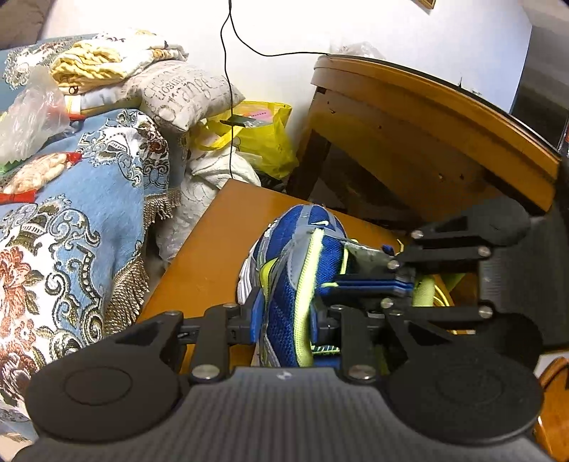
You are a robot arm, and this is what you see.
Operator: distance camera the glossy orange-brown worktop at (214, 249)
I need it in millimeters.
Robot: It's roughly 294 mm from the lens.
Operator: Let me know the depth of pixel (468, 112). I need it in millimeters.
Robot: Maybe 268 mm.
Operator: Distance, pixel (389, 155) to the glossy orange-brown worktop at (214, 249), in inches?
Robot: Straight line: 16.4 in.
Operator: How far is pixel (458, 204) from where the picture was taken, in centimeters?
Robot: The depth is 36.8 cm.
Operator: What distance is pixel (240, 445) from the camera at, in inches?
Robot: Depth: 1.4 in.
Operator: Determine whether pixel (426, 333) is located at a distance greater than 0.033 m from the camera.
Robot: Yep.
